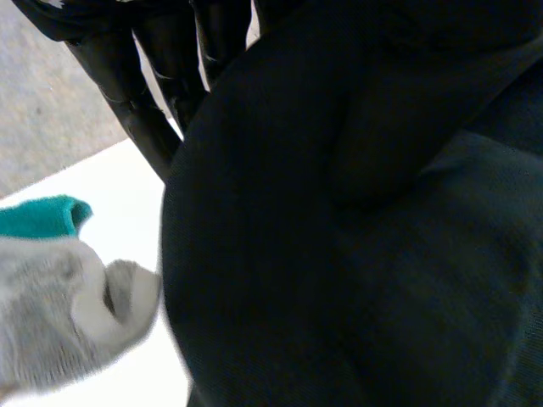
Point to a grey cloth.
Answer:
[59,315]

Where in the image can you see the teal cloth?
[38,216]

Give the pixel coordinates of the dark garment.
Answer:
(355, 236)

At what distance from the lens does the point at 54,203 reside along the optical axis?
338 mm

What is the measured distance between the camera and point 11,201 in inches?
20.46
